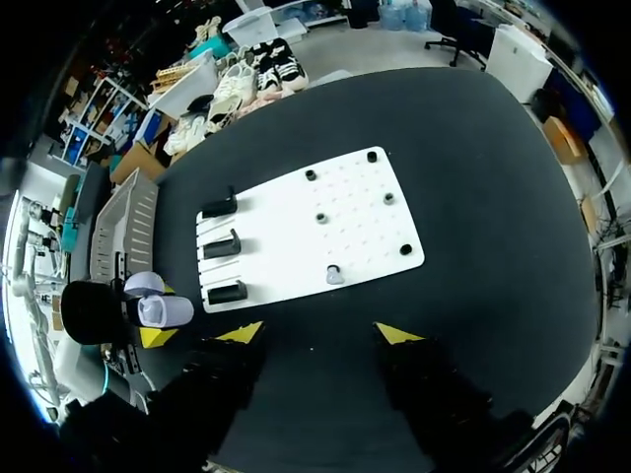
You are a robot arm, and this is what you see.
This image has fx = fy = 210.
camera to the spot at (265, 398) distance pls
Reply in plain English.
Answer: It's about 227 mm away.
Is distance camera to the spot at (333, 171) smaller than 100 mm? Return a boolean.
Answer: false
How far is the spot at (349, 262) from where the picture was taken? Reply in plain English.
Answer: Estimated at 225 mm.
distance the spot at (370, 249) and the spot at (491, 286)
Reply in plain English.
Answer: My estimate is 162 mm.
